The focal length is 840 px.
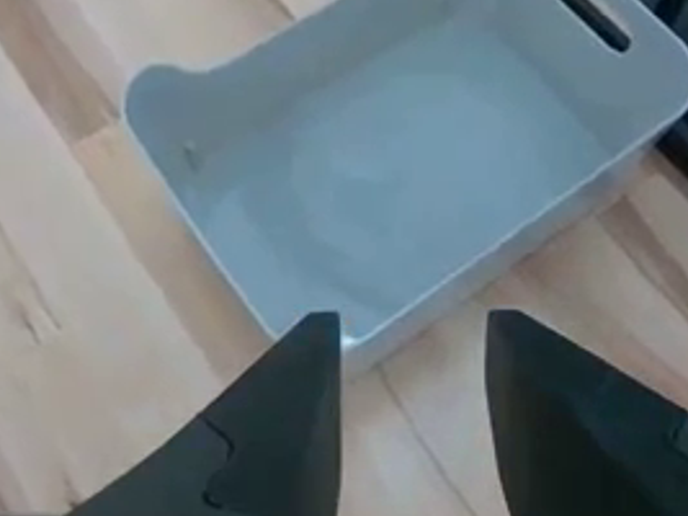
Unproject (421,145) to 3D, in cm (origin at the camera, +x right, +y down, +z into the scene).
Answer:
(3.7, -5.4, 39.6)

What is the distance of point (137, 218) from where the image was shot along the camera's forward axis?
15.09 inches

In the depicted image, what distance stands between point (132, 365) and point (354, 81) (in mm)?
171

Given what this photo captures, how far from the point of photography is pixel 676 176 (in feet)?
1.282

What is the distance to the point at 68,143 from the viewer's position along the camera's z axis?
398 mm

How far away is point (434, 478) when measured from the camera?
13.45 inches

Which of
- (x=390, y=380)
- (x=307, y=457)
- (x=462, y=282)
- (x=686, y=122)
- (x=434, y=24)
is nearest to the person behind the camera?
(x=307, y=457)

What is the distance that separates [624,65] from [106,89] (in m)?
0.244

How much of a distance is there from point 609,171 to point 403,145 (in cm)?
10.8

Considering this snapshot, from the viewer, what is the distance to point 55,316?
14.41 inches

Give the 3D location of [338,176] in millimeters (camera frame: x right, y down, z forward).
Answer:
(-2, -38, 390)

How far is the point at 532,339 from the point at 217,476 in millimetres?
45

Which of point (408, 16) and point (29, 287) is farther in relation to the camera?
point (408, 16)

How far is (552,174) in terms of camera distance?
390 millimetres

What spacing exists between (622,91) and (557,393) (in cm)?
31.0

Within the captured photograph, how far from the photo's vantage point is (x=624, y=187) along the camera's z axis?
389mm

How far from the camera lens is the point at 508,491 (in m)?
0.098

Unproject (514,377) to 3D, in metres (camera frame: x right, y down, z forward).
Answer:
(0.019, 0.013, 0.093)

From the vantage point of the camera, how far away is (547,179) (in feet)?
1.276

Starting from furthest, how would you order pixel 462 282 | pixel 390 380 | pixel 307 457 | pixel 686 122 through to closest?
1. pixel 686 122
2. pixel 390 380
3. pixel 462 282
4. pixel 307 457

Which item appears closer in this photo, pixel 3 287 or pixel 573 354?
pixel 573 354

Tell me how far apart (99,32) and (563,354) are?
38.5 cm

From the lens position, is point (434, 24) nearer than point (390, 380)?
No
